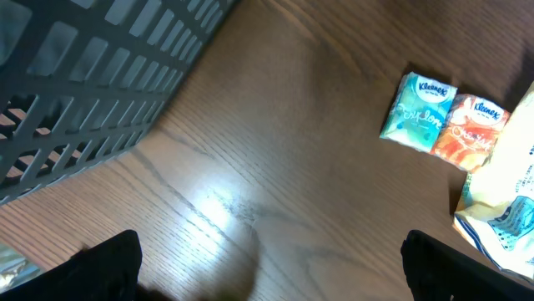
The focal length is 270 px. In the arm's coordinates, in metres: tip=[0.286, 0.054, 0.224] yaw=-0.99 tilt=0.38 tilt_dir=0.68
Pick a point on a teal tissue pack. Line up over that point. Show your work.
Teal tissue pack: pixel (425, 96)
Spot straight below the gripper: (275, 164)
Gap right in the image ~ 0.158 m
Gap up in the image ~ 0.078 m
Image right, in the arm's axes = (cos(yaw), sin(yaw)) = (cos(-0.99), sin(-0.99)) = (0.549, -0.836)
Image up, in the arm's axes = (-sin(yaw), cos(yaw)) = (0.836, 0.549)
Move = gap right * image right + gap up * image up = 0.158 * (0.549, -0.836) + 0.078 * (0.836, 0.549) = (0.152, -0.089) m
Target = tip + move = (0.286, 0.054) + (0.152, -0.089) = (0.438, -0.035) m
Distance to move = sqrt(0.152**2 + (-0.089)**2) = 0.176 m
Lined up to begin with (within 0.02 m)? 0.176 >= 0.02, so no
